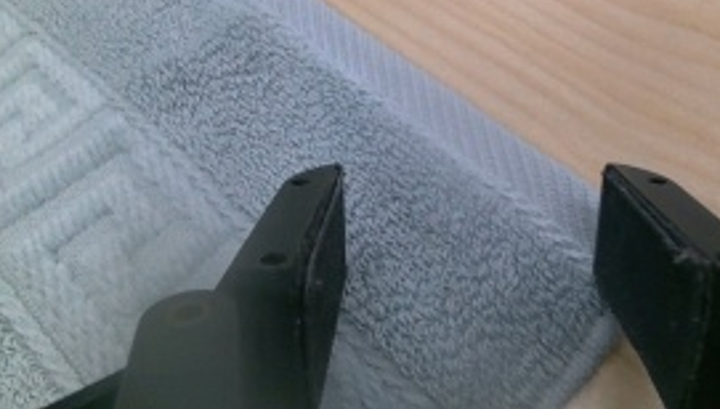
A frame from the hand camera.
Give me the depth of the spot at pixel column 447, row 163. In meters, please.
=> approximately 0.110 m
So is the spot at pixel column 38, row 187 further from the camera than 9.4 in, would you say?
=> no
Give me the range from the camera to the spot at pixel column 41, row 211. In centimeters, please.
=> approximately 13.9 cm
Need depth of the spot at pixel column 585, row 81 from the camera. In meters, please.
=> approximately 0.131 m
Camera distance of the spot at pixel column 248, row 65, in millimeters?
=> approximately 144 mm
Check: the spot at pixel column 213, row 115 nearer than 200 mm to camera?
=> yes
